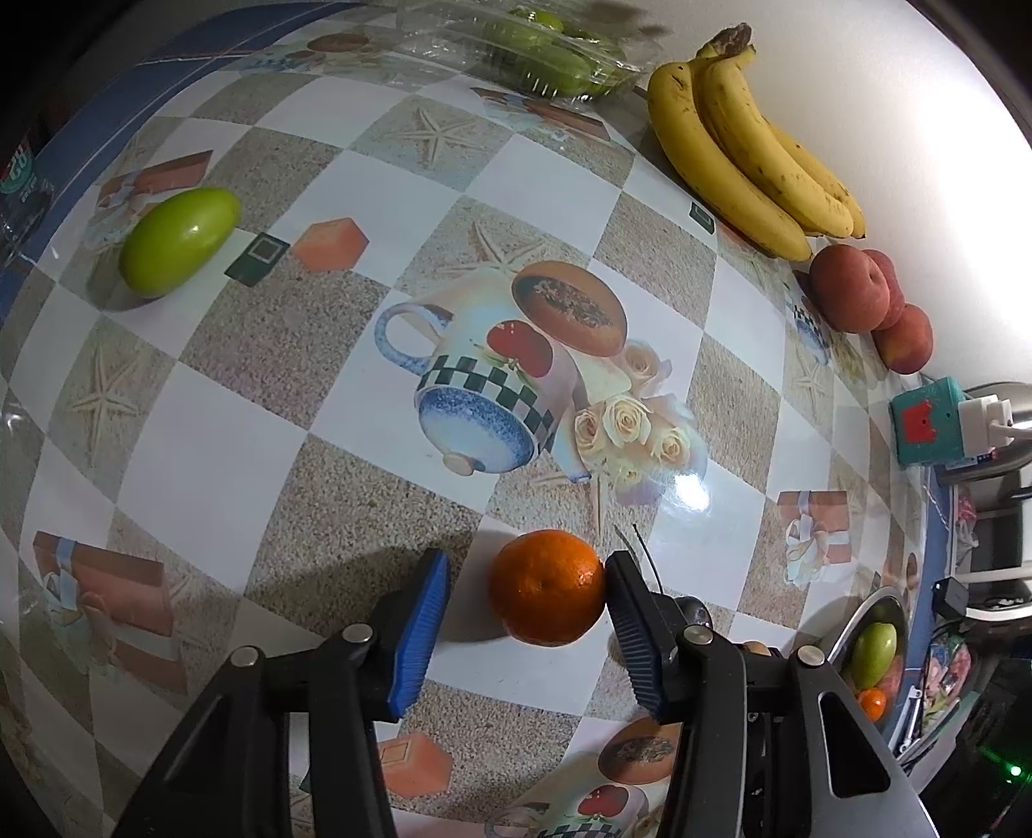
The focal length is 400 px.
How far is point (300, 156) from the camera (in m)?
0.128
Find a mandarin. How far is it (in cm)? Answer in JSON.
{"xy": [547, 587], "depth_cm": 10.6}
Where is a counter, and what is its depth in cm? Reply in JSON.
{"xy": [213, 465], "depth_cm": 10.6}
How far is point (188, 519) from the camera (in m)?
0.100
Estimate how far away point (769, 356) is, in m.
0.196
